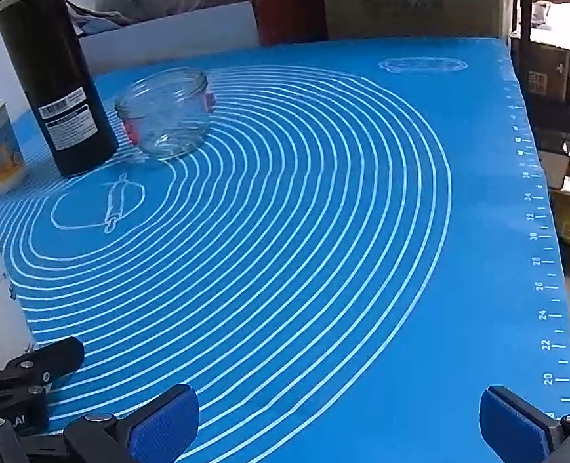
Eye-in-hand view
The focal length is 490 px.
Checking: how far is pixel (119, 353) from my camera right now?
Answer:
Looks like 0.26 m.
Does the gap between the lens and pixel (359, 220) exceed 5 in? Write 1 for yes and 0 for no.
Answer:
1
